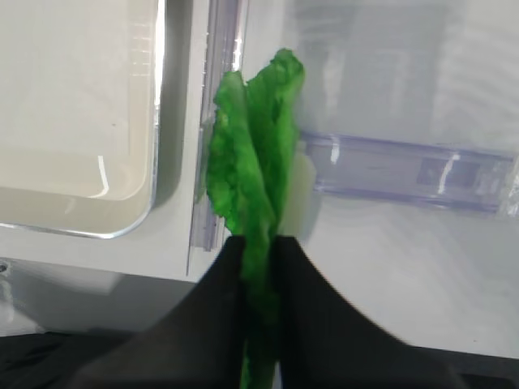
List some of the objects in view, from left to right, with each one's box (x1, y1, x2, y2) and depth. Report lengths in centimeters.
- white plastic tray: [0, 0, 165, 237], 20.2 cm
- clear plastic container: [191, 0, 248, 251], 19.2 cm
- clear plastic container: [302, 133, 517, 216], 21.5 cm

